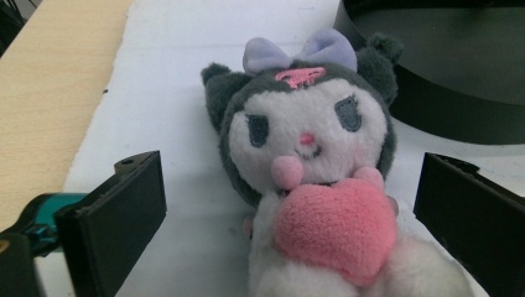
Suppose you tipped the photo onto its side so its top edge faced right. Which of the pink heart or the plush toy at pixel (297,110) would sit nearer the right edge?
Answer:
the plush toy
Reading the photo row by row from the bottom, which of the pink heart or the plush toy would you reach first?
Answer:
the pink heart
